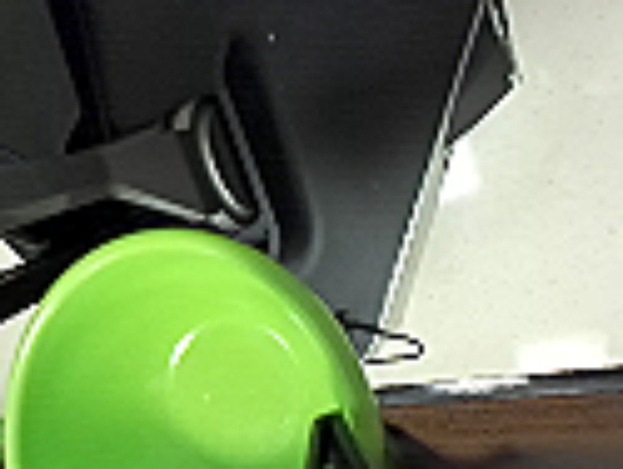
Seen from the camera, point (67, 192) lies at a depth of 258 millimeters.
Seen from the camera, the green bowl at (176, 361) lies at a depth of 180 millimeters.
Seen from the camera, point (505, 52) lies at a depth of 409 millimeters.
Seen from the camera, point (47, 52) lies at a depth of 505 millimeters.
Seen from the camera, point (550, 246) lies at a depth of 697 millimeters.
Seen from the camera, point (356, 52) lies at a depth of 395 millimeters.
